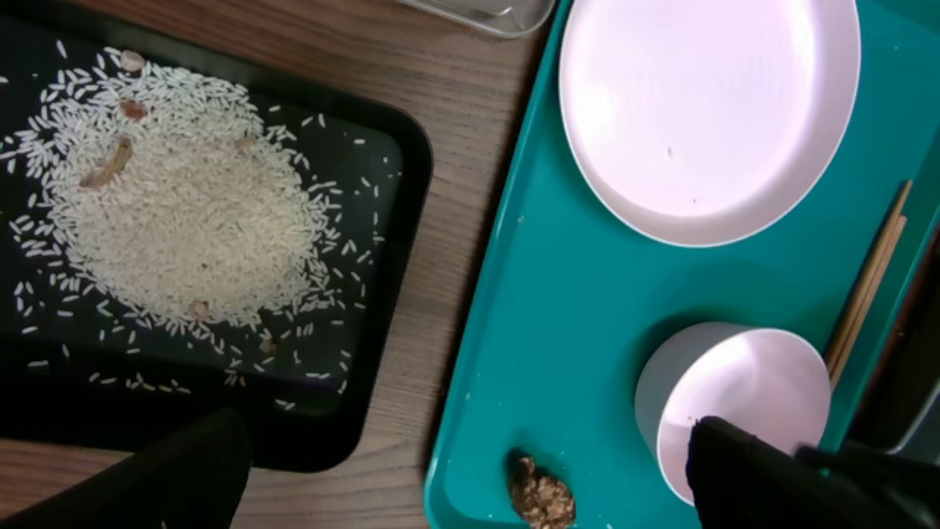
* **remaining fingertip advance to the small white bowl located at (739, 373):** 187 millimeters
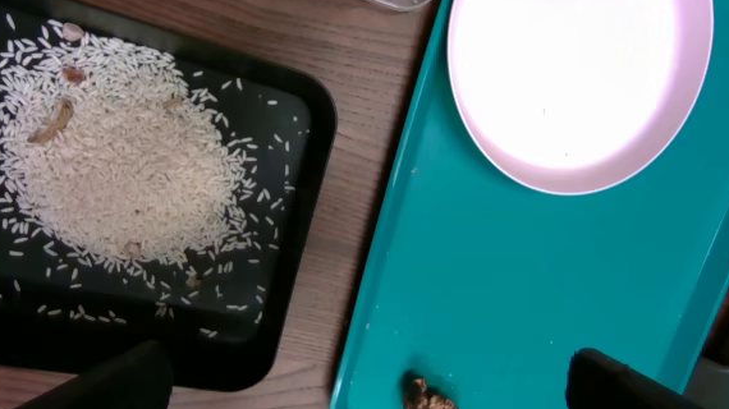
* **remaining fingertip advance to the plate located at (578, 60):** 226 millimeters
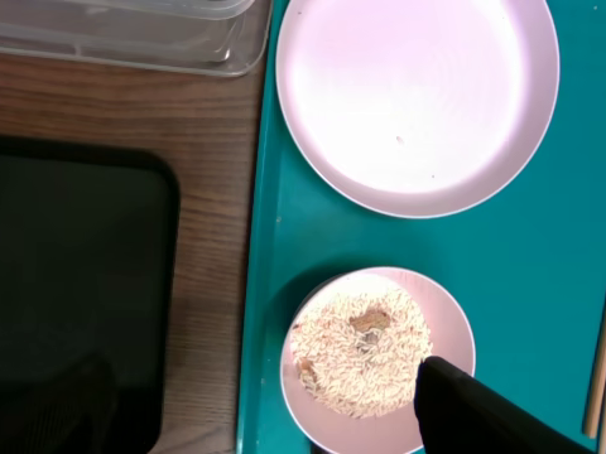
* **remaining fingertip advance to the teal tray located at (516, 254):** 186 millimeters
